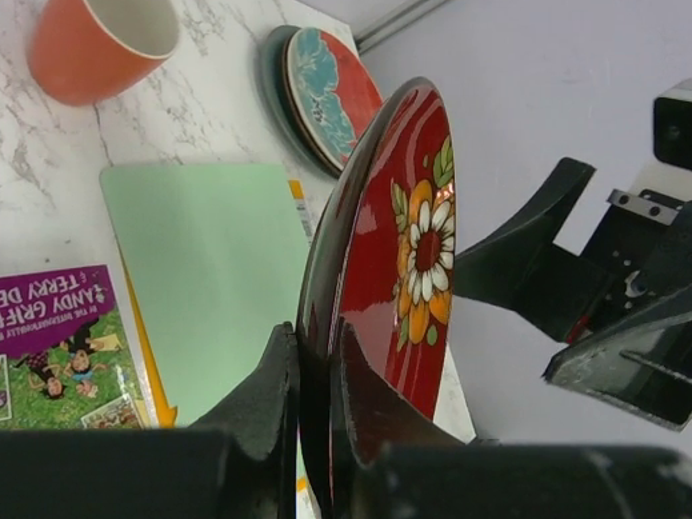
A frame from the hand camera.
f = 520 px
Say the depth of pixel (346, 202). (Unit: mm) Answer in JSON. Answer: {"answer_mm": 126}
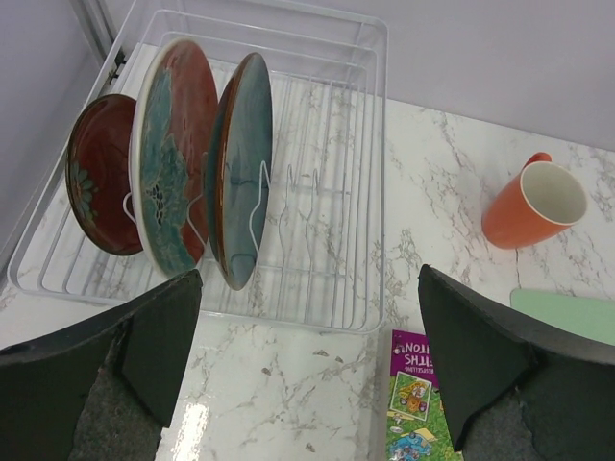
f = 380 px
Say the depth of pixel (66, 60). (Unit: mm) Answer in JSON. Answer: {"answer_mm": 494}
